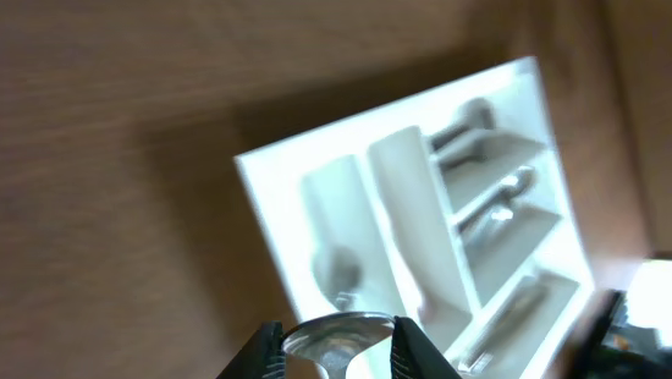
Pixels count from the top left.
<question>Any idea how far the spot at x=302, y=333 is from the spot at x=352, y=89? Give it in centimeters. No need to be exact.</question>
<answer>29cm</answer>
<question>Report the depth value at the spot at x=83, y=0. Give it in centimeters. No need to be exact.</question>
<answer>24cm</answer>
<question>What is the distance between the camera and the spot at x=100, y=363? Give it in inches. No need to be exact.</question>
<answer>9in</answer>
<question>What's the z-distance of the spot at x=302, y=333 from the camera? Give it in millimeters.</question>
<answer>102mm</answer>
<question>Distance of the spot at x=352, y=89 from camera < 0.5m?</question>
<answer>Yep</answer>
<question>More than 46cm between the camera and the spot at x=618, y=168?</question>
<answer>Yep</answer>
